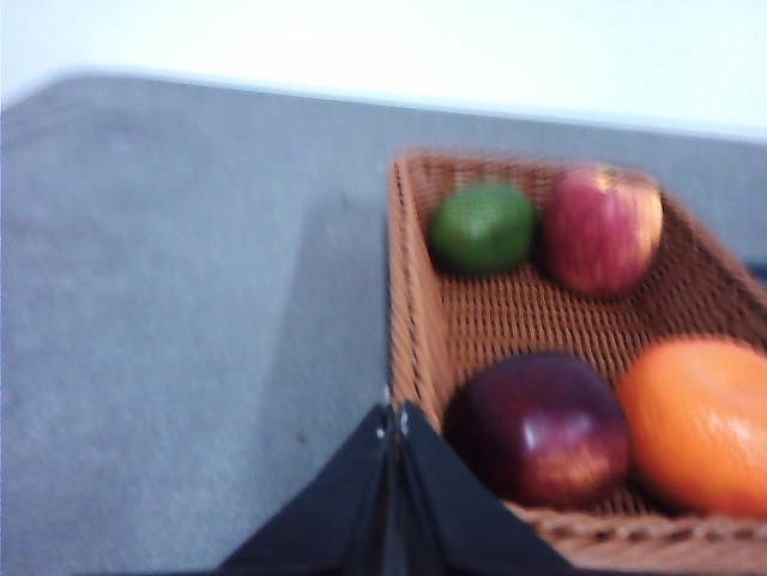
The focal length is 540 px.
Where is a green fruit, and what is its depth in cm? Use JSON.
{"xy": [481, 228], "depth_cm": 33.1}
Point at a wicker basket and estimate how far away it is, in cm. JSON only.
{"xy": [453, 324], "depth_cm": 32.1}
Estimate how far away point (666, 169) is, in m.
0.61
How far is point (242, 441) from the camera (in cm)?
25.4
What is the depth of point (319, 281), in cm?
36.6
